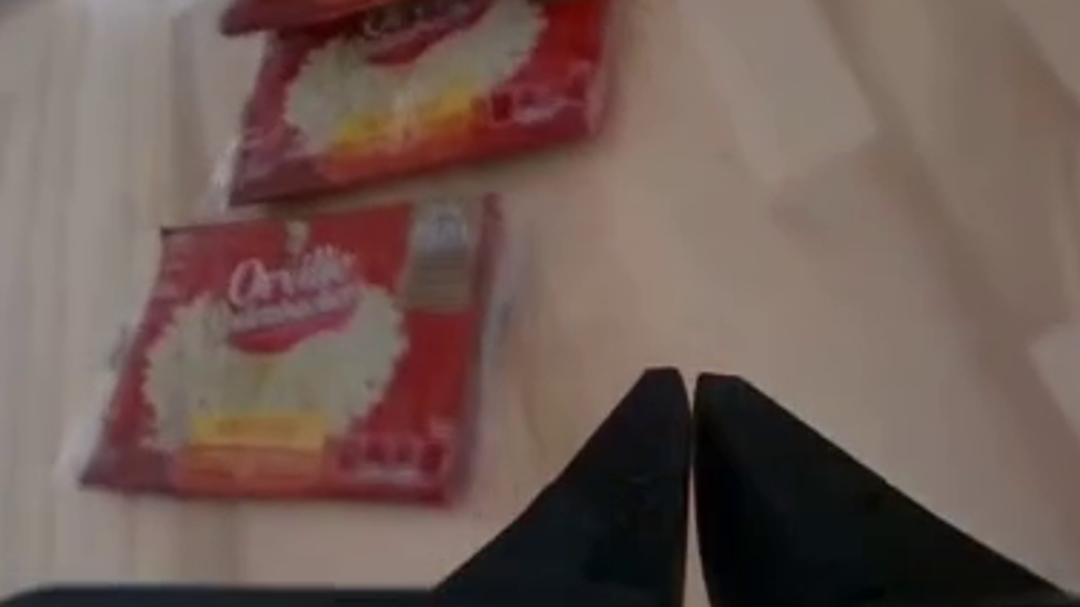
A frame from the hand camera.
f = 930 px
<question>What's the depth to the red bag near (296, 379)? Round it.</question>
<answer>32 centimetres</answer>
<question>How wide is the red bag near (296, 379), so I know how far to open the claw? Round it.</question>
<answer>10 centimetres</answer>
